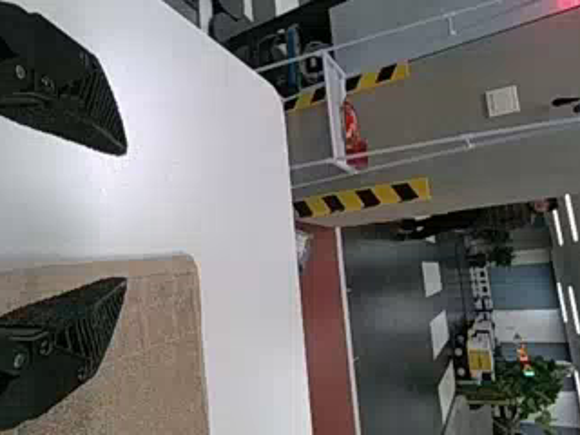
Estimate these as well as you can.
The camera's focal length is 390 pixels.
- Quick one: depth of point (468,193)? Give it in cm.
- 198.4 cm
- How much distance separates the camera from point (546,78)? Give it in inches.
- 68.4 in
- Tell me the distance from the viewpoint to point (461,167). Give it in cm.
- 185.3 cm
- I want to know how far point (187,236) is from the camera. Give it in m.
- 0.352 m
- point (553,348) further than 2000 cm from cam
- no
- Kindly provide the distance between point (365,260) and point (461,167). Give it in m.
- 1.908 m
